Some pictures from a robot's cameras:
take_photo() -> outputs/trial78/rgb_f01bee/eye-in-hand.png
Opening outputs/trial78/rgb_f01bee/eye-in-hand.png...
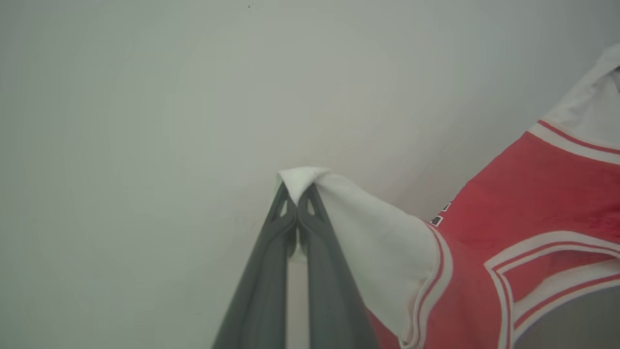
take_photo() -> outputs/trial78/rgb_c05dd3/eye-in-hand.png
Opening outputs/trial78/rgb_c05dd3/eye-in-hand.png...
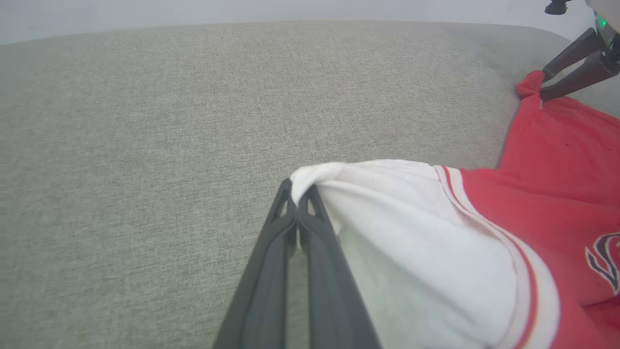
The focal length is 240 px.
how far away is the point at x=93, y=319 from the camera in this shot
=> about 10.9 cm
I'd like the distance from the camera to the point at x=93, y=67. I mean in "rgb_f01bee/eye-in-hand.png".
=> about 24.1 cm
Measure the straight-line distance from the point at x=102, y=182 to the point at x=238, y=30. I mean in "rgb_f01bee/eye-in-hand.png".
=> about 23.9 cm
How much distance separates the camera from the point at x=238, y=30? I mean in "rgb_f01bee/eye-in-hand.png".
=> about 27.1 cm
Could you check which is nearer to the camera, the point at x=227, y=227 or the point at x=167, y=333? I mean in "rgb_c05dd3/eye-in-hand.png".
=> the point at x=167, y=333
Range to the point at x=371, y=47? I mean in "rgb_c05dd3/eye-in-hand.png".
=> about 28.8 cm
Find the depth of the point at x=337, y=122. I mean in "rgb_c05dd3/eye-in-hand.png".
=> about 20.1 cm
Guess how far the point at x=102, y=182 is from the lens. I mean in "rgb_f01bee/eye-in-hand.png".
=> about 26.9 cm
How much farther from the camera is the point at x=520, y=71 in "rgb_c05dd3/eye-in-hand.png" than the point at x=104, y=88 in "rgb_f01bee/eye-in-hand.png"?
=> 4.5 cm
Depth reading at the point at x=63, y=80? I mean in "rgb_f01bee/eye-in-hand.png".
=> about 23.8 cm
